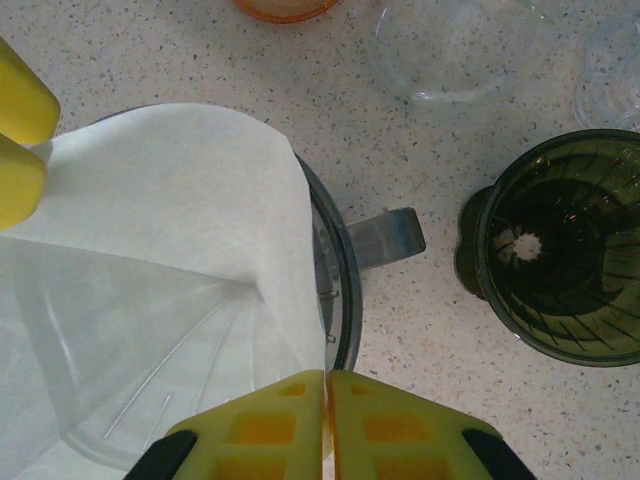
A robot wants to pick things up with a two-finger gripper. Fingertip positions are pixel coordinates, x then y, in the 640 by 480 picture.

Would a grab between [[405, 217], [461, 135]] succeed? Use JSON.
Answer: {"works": false, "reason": "finger_hits_object"}

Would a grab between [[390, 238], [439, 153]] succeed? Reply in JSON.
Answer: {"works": false, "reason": "finger_hits_object"}

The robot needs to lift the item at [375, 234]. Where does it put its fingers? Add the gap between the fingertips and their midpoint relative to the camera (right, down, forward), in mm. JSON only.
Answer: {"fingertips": [[366, 191], [401, 289]], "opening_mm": 37, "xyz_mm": [22, -1, 137]}

